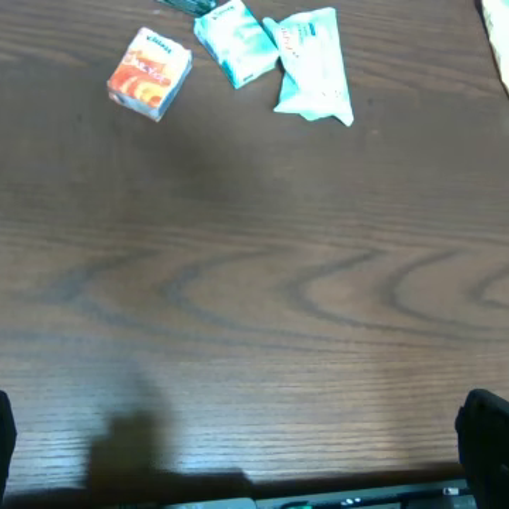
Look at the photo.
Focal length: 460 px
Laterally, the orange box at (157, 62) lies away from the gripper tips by 6.7 centimeters to the left.
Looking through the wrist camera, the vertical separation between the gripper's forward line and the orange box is 4.6 centimeters up.
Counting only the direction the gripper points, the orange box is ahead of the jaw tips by 38.5 centimeters.
